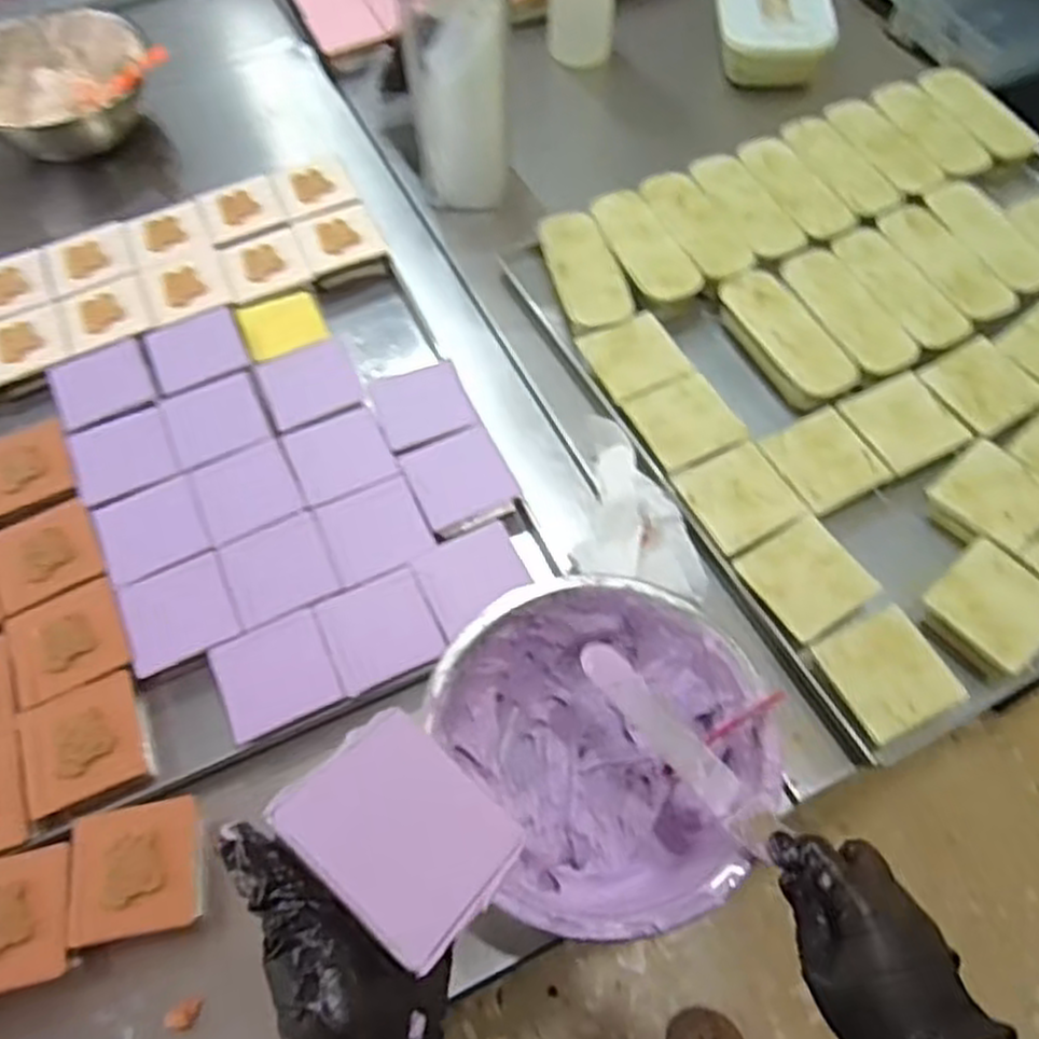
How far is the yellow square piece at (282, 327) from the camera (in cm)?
83.4
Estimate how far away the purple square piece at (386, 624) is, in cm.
66.2
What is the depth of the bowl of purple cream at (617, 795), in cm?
59.0
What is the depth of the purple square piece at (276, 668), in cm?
65.5
